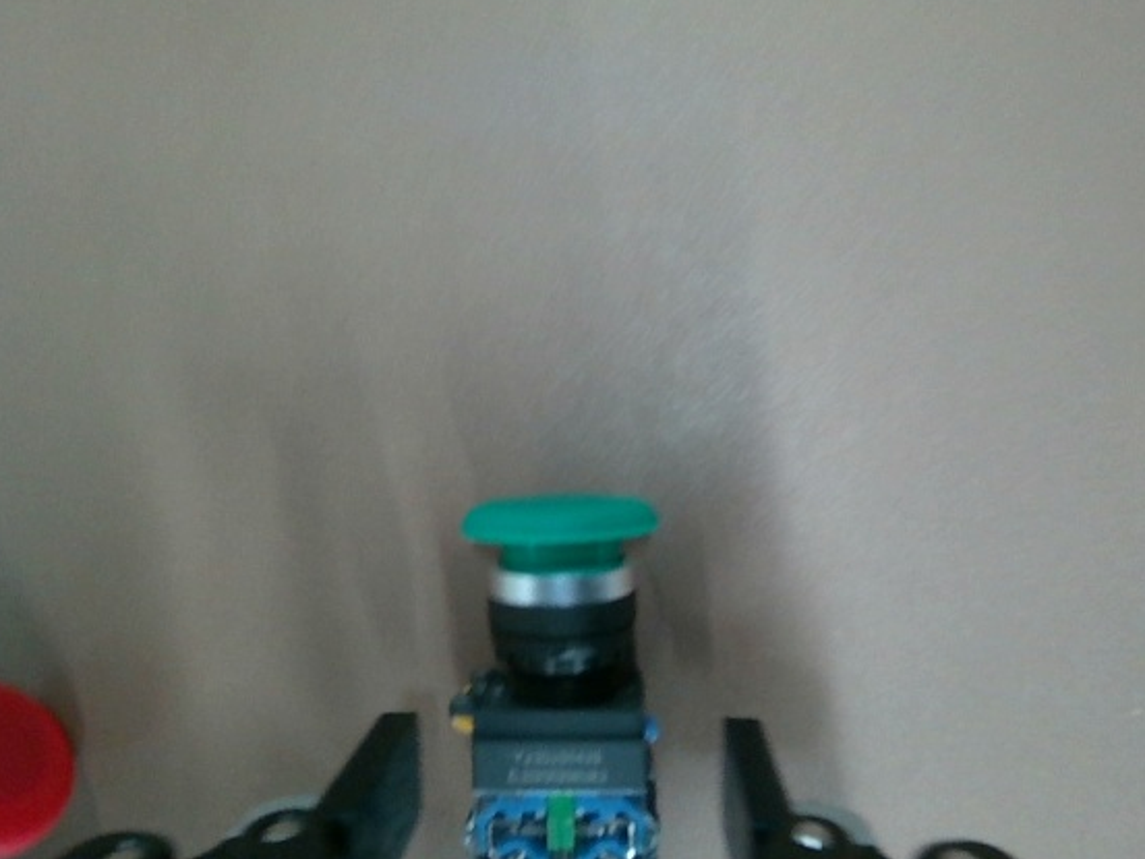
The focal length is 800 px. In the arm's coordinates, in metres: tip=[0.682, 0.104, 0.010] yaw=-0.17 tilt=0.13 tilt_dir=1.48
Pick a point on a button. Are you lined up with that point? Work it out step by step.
Button: pixel (558, 746)
Where the gripper would land: (575, 758)
Error right in the image ≈ -0.002 m
Error up in the image ≈ 0.007 m
Image right, in the arm's axes = (cos(yaw), sin(yaw)) = (cos(-0.17), sin(-0.17)) = (0.986, -0.169)
Image up, in the arm's axes = (-sin(yaw), cos(yaw)) = (0.169, 0.986)
Move = error right × image right + error up × image up = -0.002 × (0.986, -0.169) + 0.007 × (0.169, 0.986) = (-0.001, 0.007) m
Goal = tip + move = (0.682, 0.104) + (-0.001, 0.007) = (0.681, 0.111) m
Length of the move = √((-0.001)² + 0.007²) = 0.007 m
Lined up (within 0.02 m)? 0.007 < 0.02, so yes
